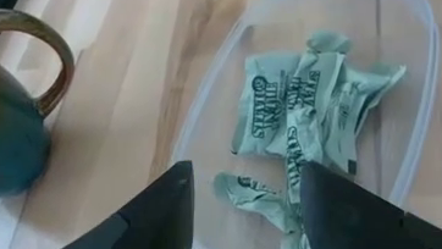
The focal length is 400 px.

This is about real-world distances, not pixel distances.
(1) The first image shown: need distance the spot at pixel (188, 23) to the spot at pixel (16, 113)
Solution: 13 centimeters.
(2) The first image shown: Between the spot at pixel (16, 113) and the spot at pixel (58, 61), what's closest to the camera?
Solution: The spot at pixel (16, 113).
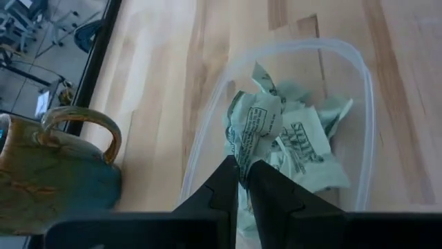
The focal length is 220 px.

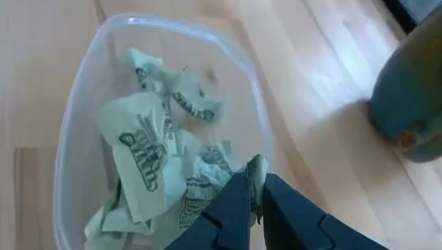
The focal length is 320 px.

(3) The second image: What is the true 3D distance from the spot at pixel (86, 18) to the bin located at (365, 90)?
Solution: 440 centimeters.
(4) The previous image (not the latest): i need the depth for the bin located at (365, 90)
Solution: 15 centimeters.
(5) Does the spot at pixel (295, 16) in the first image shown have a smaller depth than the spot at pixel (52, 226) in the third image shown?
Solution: No.
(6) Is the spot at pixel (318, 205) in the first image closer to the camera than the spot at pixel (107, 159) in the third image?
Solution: Yes.
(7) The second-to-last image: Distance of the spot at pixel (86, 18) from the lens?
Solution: 352 centimeters.
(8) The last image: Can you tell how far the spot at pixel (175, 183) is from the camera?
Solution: 16 centimeters.
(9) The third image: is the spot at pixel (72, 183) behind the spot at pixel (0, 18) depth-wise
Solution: No.
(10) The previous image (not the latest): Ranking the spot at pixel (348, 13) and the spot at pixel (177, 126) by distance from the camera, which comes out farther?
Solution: The spot at pixel (177, 126).
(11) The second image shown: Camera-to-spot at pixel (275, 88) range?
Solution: 17 centimeters.
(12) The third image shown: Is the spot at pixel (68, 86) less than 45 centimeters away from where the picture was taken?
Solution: Yes.
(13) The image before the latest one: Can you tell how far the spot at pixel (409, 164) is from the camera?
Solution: 12 centimeters.
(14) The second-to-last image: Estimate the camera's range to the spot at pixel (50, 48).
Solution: 375 centimeters.
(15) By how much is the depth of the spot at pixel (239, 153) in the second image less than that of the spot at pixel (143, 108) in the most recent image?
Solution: 6 centimeters.
